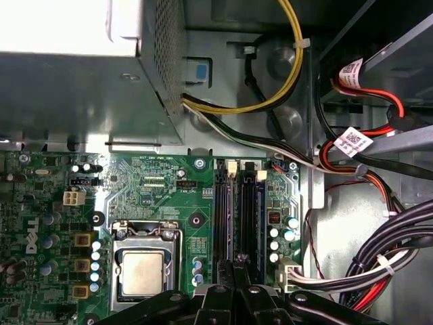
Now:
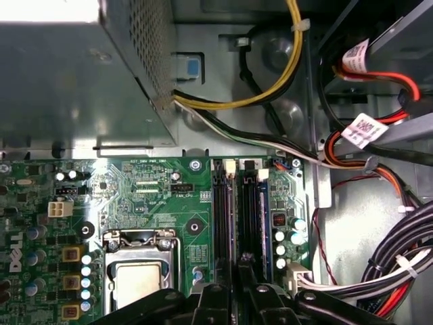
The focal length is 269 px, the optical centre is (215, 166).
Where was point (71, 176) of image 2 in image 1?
[85, 168]
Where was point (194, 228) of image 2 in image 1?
[196, 221]
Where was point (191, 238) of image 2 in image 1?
[193, 231]
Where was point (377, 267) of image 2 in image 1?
[360, 265]
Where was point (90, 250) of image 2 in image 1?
[100, 237]
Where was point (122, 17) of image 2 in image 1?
[150, 46]
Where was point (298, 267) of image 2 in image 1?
[289, 262]
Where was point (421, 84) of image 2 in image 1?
[413, 99]
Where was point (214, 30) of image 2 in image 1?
[223, 37]
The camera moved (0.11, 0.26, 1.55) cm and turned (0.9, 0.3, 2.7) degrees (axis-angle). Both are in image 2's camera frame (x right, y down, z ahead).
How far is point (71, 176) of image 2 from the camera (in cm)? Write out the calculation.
In image 1: (85, 168)
Lens distortion: small
Corrected for the turn = (85, 168) rotated by (-0.9, -0.3, -2.7) degrees = (84, 178)
Disparity in x = 84 - 71 = 13 px
Pixels from centre = 84 - 215 = -131 px
Depth = (focal length * move right - pixels from centre * move ahead) / disparity = (269 * 0.11 - (-131) * 1.55) / 13 = (29.59 - (-203.05)) / 13 = 232.64 / 13 = 17.9 cm
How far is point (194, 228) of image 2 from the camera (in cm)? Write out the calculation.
In image 1: (196, 221)
Lens distortion: small
Corrected for the turn = (196, 221) rotated by (-0.9, -0.3, -2.7) degrees = (197, 226)
Disparity in x = 197 - 194 = 3 px, too small to triangulate
Depth ~ 18.8 cm
